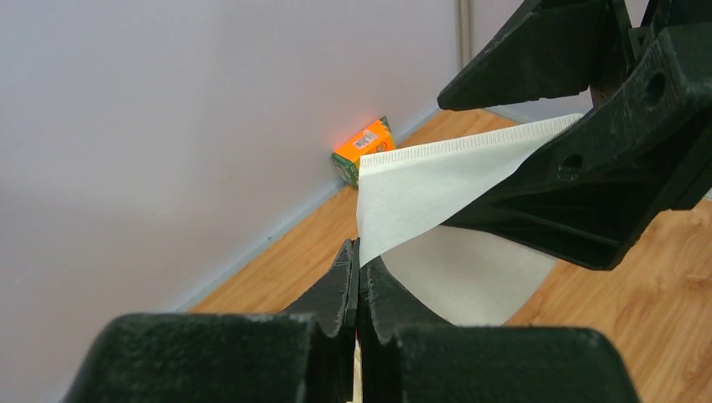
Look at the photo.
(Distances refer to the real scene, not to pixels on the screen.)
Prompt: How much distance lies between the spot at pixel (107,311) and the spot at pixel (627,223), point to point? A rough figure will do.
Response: 76 cm

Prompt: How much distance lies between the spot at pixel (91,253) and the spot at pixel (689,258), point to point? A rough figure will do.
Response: 92 cm

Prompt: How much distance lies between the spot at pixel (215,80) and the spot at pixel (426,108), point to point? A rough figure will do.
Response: 52 cm

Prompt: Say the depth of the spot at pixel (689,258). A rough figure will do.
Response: 54 cm

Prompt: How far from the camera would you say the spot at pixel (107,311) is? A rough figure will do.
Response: 63 cm

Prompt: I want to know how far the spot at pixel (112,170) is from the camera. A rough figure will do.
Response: 53 cm

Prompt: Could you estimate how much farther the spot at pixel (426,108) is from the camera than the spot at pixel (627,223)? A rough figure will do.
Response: 78 cm

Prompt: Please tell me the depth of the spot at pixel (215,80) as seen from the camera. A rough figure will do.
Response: 56 cm

